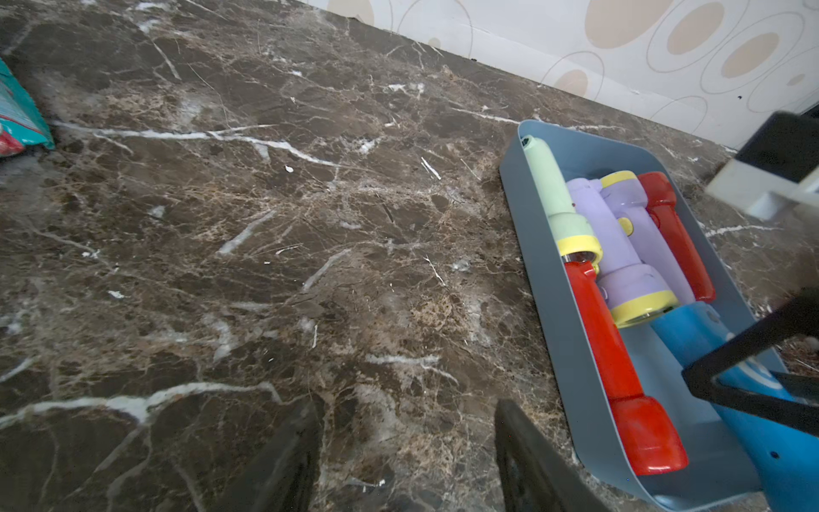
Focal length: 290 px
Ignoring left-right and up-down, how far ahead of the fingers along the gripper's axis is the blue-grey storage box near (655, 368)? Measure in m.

0.106

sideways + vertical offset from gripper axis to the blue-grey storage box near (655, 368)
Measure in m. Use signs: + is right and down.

(0.202, 0.092)

